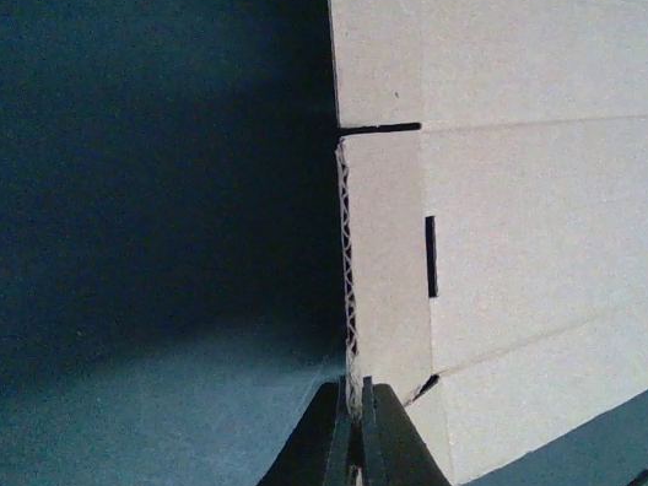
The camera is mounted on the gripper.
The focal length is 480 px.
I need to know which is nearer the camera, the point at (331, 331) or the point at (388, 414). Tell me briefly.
I'd say the point at (388, 414).
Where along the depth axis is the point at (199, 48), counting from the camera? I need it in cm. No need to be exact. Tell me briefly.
Depth: 16 cm.
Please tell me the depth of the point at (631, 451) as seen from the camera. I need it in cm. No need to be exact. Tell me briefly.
Looks like 24 cm.
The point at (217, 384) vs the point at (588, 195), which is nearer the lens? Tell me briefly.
The point at (217, 384) sits closer.
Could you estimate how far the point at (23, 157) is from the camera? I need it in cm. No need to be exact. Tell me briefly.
I'd say 14 cm.
